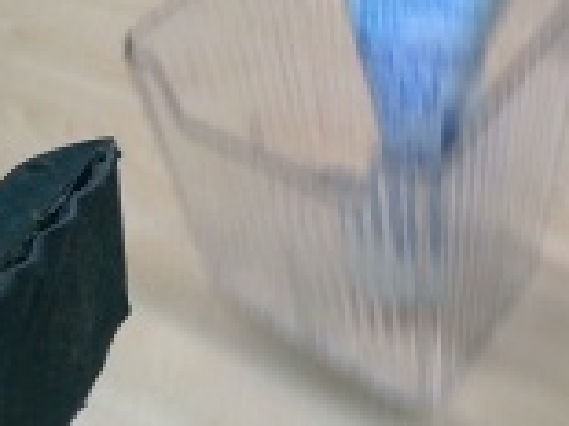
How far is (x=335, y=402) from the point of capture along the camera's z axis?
25.9 centimetres

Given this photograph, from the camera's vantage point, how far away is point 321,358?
0.889 feet

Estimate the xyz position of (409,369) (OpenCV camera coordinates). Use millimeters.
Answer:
(38, 47, 245)

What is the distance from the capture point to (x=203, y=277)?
0.305m

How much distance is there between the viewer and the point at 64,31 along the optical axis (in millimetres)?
456

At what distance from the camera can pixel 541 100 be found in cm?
23.5

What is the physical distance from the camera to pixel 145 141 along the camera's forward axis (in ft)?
1.220

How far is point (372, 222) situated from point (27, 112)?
249 mm

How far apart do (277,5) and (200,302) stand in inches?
4.79

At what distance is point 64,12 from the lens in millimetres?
474

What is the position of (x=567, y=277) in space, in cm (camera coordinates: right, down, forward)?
(10.1, 2.3, 28.1)

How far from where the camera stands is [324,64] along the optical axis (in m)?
0.337

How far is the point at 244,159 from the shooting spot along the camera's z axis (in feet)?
0.736

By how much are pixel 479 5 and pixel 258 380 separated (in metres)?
0.139

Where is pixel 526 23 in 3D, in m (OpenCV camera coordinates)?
(0.078, -0.060, 0.246)
